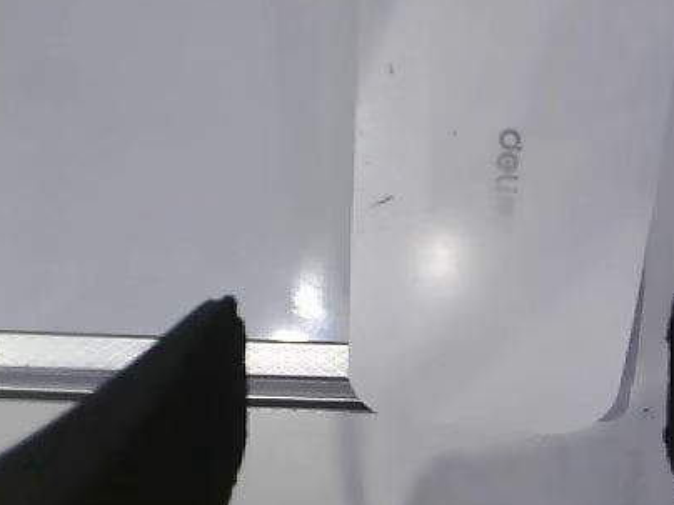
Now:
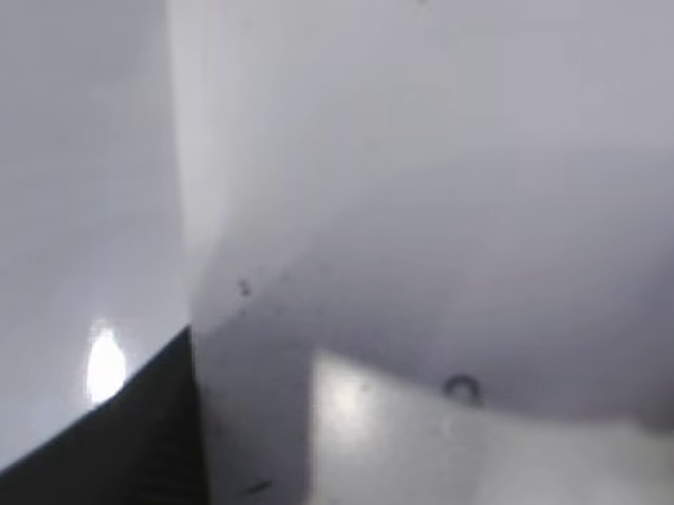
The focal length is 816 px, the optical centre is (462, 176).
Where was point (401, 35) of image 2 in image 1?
out of view
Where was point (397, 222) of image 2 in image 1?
out of view
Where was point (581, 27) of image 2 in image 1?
out of view
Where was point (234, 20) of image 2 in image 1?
out of view
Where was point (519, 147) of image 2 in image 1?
out of view
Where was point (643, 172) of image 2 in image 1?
out of view
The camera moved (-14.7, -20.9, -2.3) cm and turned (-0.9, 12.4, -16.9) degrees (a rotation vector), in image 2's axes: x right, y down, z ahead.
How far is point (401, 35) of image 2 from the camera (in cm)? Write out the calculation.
Same point in image 1: out of view, so can't triangulate
Estimated depth ≈ 8.4 cm
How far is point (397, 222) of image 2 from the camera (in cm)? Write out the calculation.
Same point in image 1: out of view, so can't triangulate
Estimated depth ≈ 8.9 cm
